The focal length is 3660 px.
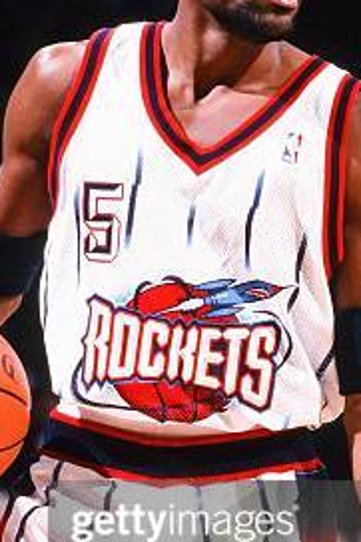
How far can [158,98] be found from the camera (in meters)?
6.11

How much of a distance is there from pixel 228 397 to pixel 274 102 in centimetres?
53

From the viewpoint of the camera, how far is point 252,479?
5954mm

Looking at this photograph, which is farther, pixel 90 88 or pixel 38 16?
pixel 38 16

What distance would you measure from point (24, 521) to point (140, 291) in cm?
41

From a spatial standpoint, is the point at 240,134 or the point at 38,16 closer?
the point at 240,134

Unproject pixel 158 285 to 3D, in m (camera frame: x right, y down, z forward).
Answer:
(-0.04, 0.02, 5.90)

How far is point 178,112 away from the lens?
6133 millimetres

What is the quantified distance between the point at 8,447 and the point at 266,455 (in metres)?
0.44

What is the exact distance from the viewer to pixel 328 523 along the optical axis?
609cm

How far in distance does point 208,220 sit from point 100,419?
373 millimetres

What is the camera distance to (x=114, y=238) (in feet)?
19.5

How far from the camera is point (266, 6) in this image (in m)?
6.03

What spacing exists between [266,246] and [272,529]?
0.46 meters

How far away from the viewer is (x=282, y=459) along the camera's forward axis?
6014mm

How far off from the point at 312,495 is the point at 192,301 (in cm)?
40

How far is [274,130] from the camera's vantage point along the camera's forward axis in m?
6.02

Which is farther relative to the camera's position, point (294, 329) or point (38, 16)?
point (38, 16)

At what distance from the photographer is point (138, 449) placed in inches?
234

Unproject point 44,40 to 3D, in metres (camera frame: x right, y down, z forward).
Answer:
(-0.64, -1.09, 17.27)

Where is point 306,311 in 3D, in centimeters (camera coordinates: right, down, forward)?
(21, 7, 600)
